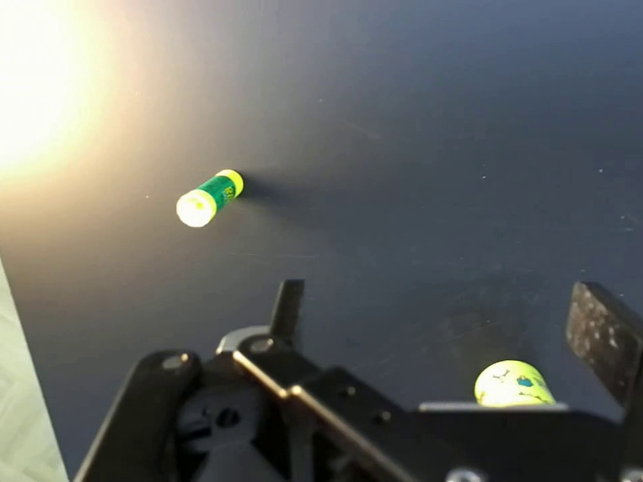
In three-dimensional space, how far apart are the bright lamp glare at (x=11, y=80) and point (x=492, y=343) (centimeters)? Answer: 61.7 centimeters
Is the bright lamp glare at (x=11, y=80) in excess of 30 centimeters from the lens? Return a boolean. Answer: true
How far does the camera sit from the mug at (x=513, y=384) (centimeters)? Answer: 54.6 centimeters
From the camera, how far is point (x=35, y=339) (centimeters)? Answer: 65.6 centimeters
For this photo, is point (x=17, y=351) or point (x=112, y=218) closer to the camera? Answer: point (x=112, y=218)
